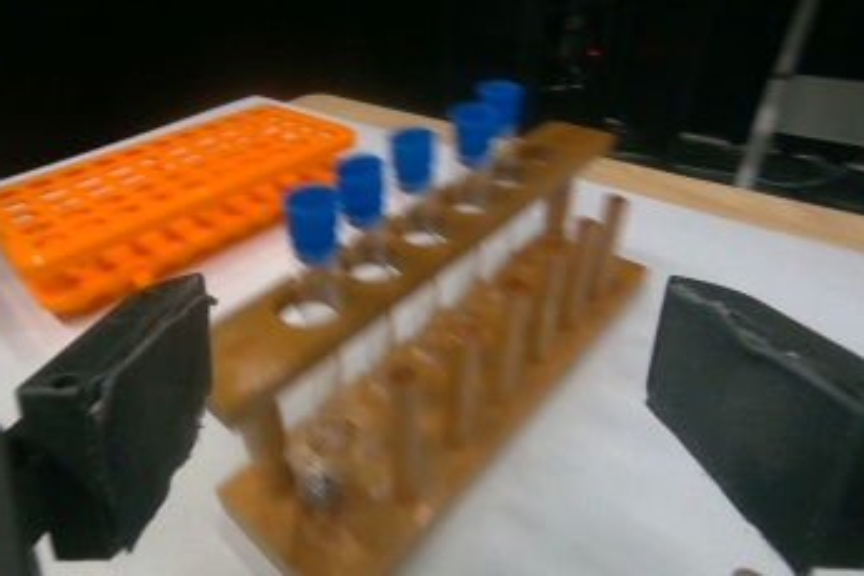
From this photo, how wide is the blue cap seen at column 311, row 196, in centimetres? 1.2
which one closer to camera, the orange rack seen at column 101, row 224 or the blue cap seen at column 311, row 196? blue cap
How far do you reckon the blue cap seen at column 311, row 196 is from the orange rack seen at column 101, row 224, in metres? 0.216
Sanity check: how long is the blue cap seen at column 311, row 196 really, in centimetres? 2.2
